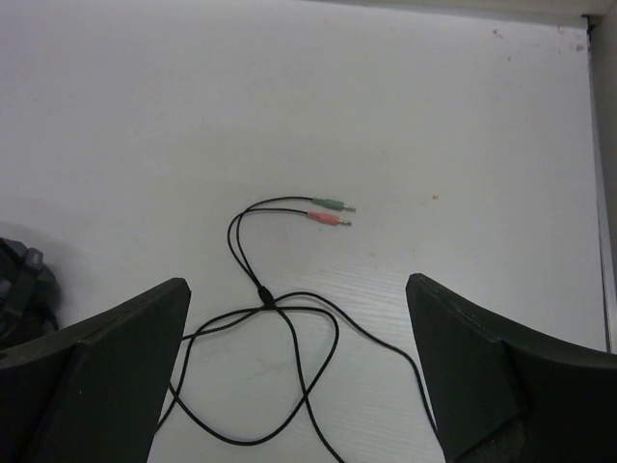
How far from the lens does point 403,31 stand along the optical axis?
19.20 inches

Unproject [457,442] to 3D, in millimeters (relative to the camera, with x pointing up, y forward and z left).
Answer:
(-55, 100, -39)

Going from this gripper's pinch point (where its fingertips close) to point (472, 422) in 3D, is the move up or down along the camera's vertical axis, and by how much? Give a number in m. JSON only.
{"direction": "down", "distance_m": 0.026}

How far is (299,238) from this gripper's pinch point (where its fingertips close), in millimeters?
252

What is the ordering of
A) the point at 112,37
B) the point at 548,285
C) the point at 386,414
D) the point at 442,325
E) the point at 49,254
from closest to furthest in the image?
the point at 442,325
the point at 386,414
the point at 548,285
the point at 49,254
the point at 112,37

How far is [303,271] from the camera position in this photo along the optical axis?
389mm

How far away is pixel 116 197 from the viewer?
0.427 metres

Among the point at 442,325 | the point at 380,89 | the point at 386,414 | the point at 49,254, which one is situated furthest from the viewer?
the point at 380,89

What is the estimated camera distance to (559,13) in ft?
1.662

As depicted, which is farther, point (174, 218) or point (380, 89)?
point (380, 89)

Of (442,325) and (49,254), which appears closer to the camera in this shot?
(442,325)

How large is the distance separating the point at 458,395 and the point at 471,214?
0.335m

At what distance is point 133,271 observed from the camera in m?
0.397

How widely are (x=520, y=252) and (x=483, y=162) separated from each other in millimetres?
106

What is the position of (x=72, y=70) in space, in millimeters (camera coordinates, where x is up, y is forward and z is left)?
(213, 491, 310)

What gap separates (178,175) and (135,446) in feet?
1.203

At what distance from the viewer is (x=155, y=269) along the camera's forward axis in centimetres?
39.6

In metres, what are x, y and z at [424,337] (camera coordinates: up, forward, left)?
(-0.034, 0.127, -0.038)

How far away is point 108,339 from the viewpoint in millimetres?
90

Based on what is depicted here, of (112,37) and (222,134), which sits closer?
(222,134)

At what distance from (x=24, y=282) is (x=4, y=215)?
143mm

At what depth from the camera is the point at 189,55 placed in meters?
0.490

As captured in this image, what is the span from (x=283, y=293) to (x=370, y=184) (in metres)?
0.150

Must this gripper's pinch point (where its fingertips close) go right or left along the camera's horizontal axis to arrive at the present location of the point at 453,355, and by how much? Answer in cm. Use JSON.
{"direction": "right", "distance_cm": 4.4}

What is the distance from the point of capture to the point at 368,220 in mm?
404

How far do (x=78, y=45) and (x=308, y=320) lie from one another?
0.477m

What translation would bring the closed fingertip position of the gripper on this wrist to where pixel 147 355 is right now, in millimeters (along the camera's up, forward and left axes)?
(-16, -38, 43)
